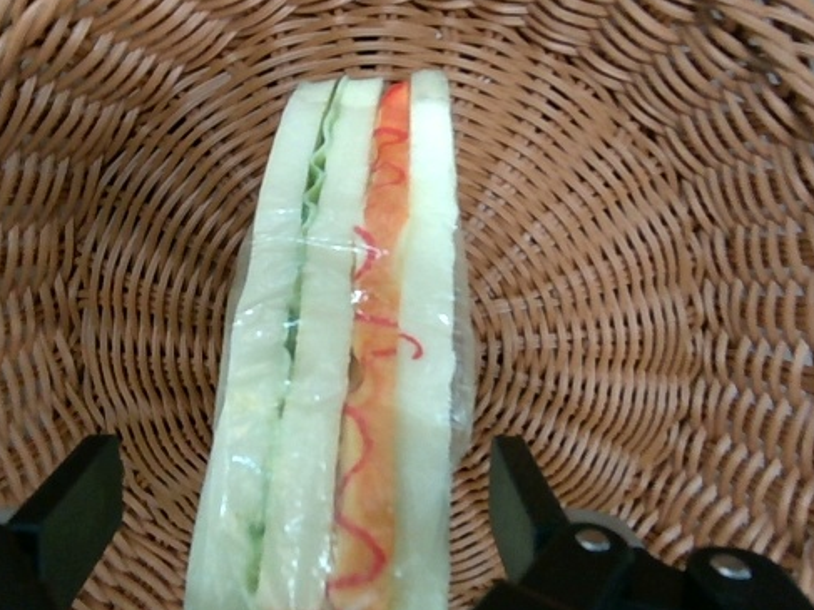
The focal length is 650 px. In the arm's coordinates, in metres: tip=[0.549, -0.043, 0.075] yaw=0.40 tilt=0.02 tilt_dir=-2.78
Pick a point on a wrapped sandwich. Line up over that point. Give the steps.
Wrapped sandwich: pixel (340, 383)
Where the gripper would land: (310, 448)
Offset right in the image ~ 0.009 m
Offset up in the image ~ 0.027 m
Image right, in the arm's axes = (cos(yaw), sin(yaw)) = (cos(0.40), sin(0.40)) = (0.921, 0.389)
Image up, in the arm's axes = (-sin(yaw), cos(yaw)) = (-0.389, 0.921)
Move = offset right * image right + offset up * image up = 0.009 * (0.921, 0.389) + 0.027 * (-0.389, 0.921) = (-0.002, 0.028) m
Target = tip + move = (0.549, -0.043) + (-0.002, 0.028) = (0.547, -0.015) m
Length of the move = sqrt((-0.002)**2 + 0.028**2) = 0.028 m
Lined up to begin with (within 0.02 m)? 0.028 >= 0.02, so no
